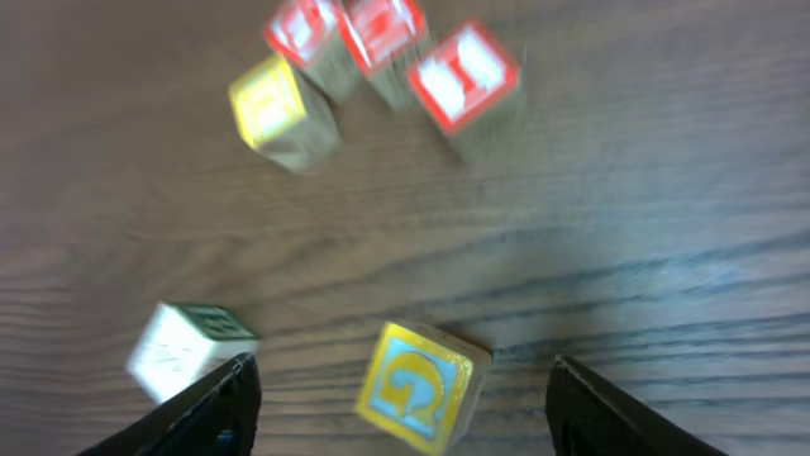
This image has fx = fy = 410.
If the photo were read like a map with north at the top, which of the wooden block at pixel (423, 385) or the yellow wooden cube at pixel (282, 113) would be further north?
The yellow wooden cube

If this photo were rotated 90 degrees counterclockwise, would the wooden block at pixel (423, 385) end up above or below the yellow block at pixel (266, 93)?
Above

Would a block dropped immediately to the image-left of the yellow block at pixel (266, 93) crowd the space between the yellow block at pixel (266, 93) and the wooden block at pixel (423, 385)?
No

